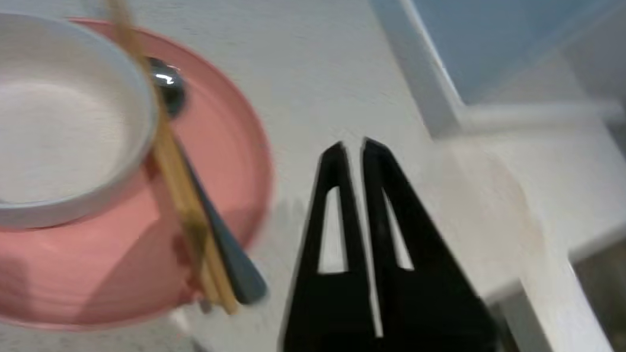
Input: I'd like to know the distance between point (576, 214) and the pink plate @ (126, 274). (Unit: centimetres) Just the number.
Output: 55.8
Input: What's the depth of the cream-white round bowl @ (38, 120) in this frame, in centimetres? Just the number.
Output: 23.2
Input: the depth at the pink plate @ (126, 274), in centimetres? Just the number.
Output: 22.2
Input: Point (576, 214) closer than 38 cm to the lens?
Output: No
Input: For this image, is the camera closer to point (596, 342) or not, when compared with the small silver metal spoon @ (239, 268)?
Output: No
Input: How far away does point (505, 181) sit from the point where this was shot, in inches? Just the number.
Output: 18.2
